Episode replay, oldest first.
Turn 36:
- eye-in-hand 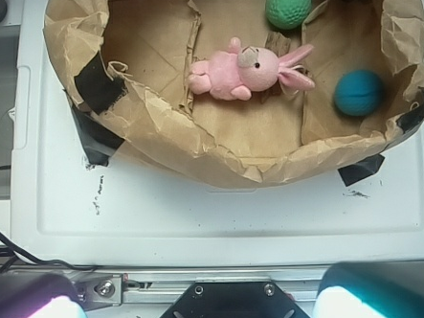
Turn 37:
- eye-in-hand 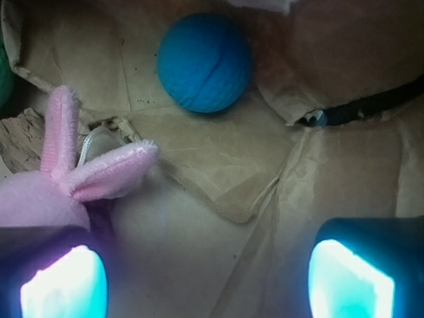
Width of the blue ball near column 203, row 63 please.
around 1.6 inches
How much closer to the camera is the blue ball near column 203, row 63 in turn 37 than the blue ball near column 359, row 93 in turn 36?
6.3 inches
